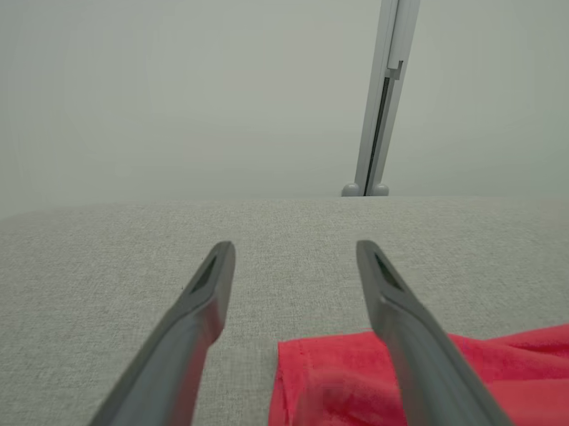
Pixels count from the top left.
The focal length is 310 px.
At what distance from the camera does the grey post at (381, 96) appear (inches)? Roughly is fine.
About 25 inches

At what distance from the camera does point (338, 295) appear (inches)? Roughly is fine.
About 9 inches

At what distance from the camera does point (551, 394) appear (inches)? Roughly is fine.
About 6 inches

At what distance from the camera does point (78, 19) appear (inches)? Roughly is fine.
About 21 inches

At what distance from the camera does point (149, 271) appear (inches)? Roughly is fine.
About 10 inches

At what distance from the camera does point (305, 344) appear (inches)? Roughly is fine.
About 7 inches

How much distance separates the camera from point (450, 45) (inches)? Roughly is fine.
About 23 inches

What is the distance between the camera and point (85, 247) (inches)? Roughly is fine.
About 11 inches

